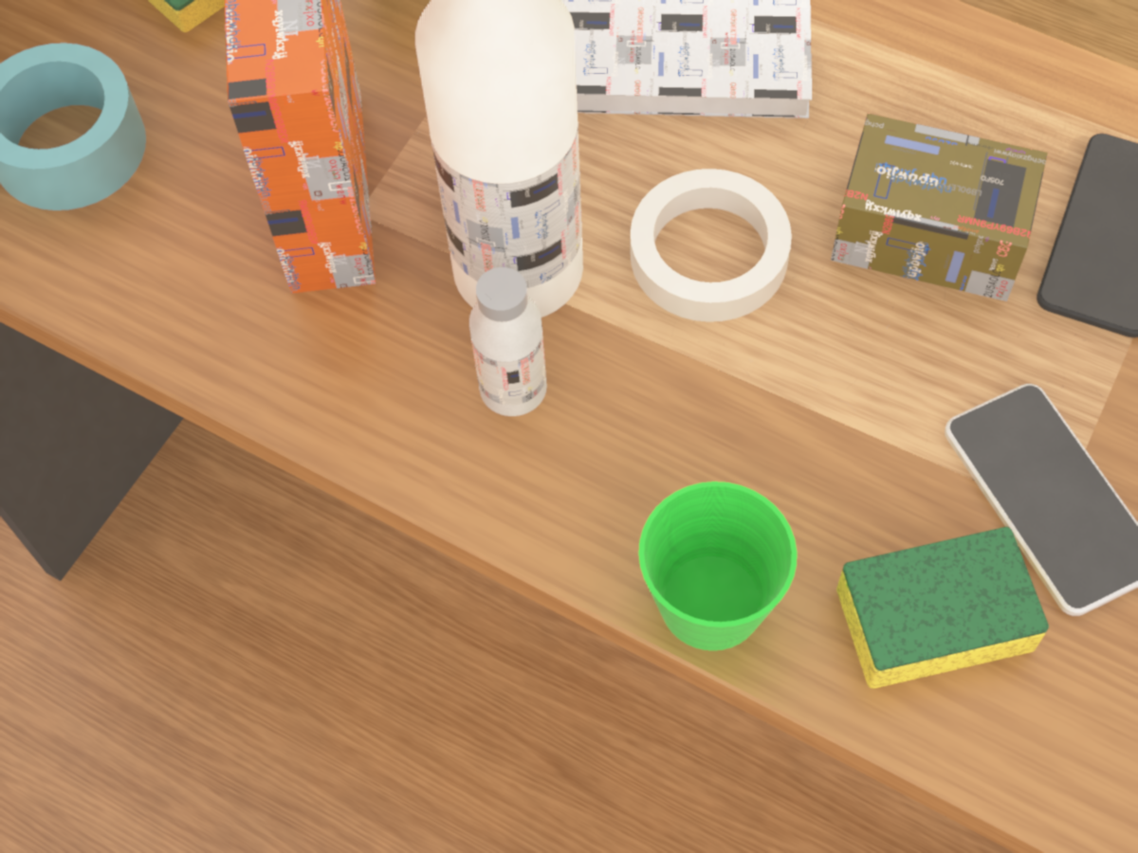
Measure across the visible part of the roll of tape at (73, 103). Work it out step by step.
Physical size ~ 11.7 cm
Endpoints: (73, 44), (73, 208)
Apparent size = 208 - 44 = 164 px
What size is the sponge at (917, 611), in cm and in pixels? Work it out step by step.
Physical size ~ 10.9 cm
Endpoints: (849, 627), (1033, 585)
Apparent size = sqrt((1033 - 849)**2 + (627 - 585)**2) = 189 px
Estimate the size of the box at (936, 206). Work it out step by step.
Physical size ~ 11.8 cm
Endpoints: (846, 186), (1031, 227)
Apparent size = sqrt((1031 - 846)**2 + (227 - 186)**2) = 189 px
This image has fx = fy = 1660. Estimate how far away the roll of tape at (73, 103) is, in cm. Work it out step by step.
Distance = focal length * physical size / apparent size = 1660 * 11.7 / 164 = 118.4 cm
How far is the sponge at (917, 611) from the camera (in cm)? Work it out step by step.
Distance = focal length * physical size / apparent size = 1660 * 10.9 / 189 = 95.7 cm
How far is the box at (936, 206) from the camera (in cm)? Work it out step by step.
Distance = focal length * physical size / apparent size = 1660 * 11.8 / 189 = 103.6 cm
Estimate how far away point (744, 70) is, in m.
1.165
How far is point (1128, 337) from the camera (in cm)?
108.0
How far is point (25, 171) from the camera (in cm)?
111.3
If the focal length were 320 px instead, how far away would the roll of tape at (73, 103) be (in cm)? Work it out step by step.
Distance = focal length * physical size / apparent size = 320 * 11.7 / 164 = 22.8 cm
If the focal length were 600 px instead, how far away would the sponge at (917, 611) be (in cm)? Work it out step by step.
Distance = focal length * physical size / apparent size = 600 * 10.9 / 189 = 34.6 cm
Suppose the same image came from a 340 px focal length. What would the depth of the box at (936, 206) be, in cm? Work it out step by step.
Distance = focal length * physical size / apparent size = 340 * 11.8 / 189 = 21.2 cm
